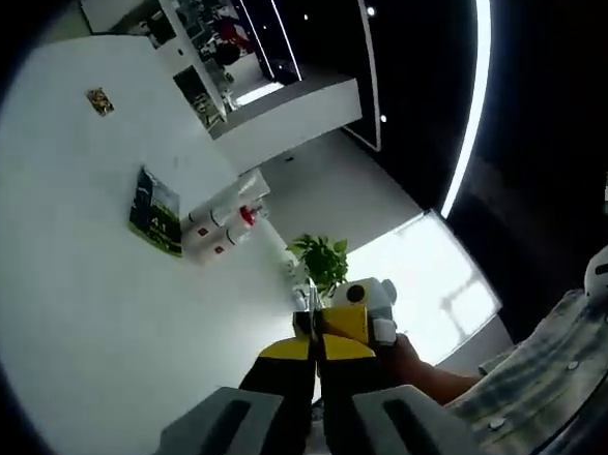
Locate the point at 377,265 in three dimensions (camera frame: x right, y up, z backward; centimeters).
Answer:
(87.6, -44.9, -248.5)

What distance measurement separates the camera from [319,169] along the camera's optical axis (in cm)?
340.8

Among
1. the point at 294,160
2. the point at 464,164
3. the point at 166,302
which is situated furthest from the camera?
the point at 294,160

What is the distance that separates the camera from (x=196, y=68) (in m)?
1.536

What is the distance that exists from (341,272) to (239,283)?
747 mm

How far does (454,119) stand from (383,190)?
1.491m

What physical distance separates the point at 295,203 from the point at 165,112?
267.0 cm

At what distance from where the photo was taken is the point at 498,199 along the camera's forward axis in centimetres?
160.5

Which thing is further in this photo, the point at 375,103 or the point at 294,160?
the point at 294,160

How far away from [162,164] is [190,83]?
9.153ft

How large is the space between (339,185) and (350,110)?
1159 millimetres

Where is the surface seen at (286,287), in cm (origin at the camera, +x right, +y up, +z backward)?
(-8.4, -28.4, -100.1)

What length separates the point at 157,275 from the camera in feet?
0.823

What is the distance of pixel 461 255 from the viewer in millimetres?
2283

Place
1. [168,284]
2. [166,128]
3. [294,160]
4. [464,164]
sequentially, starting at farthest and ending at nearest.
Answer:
[294,160] → [464,164] → [166,128] → [168,284]

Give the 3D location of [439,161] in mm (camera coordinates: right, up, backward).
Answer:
(1677, 839, -2264)

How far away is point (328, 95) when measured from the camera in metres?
2.528

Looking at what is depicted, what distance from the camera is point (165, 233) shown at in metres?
0.311

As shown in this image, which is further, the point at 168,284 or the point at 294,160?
the point at 294,160

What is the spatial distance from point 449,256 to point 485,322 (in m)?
1.016

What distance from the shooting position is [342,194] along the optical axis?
3070 mm

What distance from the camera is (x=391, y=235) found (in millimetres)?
2635

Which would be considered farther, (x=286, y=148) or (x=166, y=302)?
(x=286, y=148)
